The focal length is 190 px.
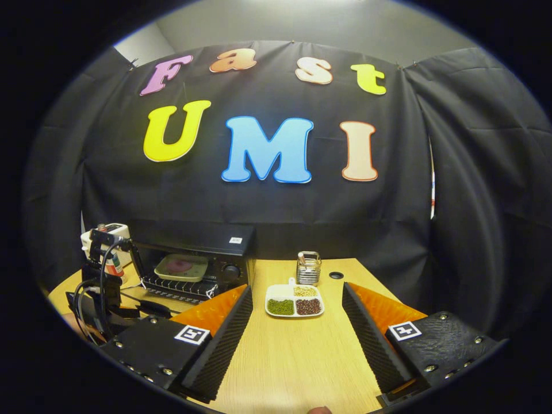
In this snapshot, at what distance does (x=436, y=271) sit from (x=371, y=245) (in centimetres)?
43.5

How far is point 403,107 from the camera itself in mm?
631

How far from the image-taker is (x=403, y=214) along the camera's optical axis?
2.239ft

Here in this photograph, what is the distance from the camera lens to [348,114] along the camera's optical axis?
64.1cm

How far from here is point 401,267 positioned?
0.699 meters

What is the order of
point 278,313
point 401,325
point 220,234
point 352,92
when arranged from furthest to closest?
point 352,92
point 220,234
point 278,313
point 401,325

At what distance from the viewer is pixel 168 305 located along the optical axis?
1.186 ft

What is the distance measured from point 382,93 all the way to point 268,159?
0.703m

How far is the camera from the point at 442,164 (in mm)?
567

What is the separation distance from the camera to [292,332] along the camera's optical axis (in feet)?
1.070

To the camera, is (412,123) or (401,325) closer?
(401,325)

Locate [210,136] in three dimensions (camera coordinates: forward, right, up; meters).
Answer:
(0.649, -0.266, 0.314)

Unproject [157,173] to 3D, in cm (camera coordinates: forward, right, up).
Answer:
(67.1, -52.2, 16.7)

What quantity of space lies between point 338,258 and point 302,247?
6.75 inches

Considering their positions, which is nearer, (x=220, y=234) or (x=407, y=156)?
(x=220, y=234)

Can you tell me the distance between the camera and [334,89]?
0.626 meters

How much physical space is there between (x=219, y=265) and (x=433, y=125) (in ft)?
3.596

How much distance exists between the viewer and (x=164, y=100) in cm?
61.7

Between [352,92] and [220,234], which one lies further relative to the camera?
[352,92]

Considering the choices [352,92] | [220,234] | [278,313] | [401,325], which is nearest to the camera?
[401,325]

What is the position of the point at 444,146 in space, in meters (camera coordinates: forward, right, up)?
(0.537, 0.771, 0.331)

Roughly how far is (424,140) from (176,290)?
1.193 m

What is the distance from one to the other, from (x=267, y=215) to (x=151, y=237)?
42.0 centimetres
